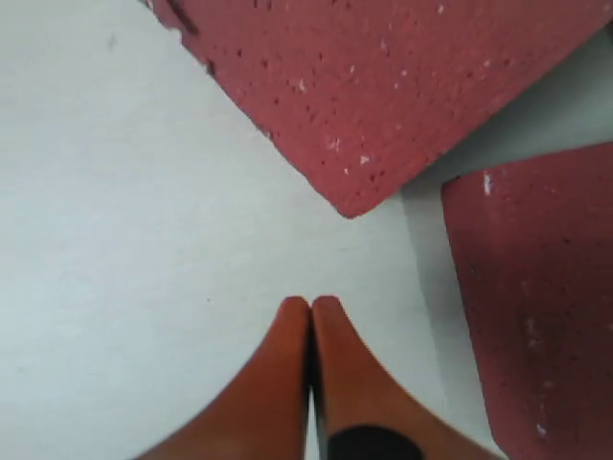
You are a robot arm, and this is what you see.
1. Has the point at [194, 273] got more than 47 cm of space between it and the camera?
No.
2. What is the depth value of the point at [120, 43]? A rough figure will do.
~21 cm.
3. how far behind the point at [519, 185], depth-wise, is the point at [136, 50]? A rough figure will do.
~5 cm.
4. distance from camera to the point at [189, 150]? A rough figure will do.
~21 cm.
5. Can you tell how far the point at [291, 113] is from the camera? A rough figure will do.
~16 cm.
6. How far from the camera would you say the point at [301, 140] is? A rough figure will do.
~16 cm.
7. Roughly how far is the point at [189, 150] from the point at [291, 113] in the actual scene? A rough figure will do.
~7 cm.
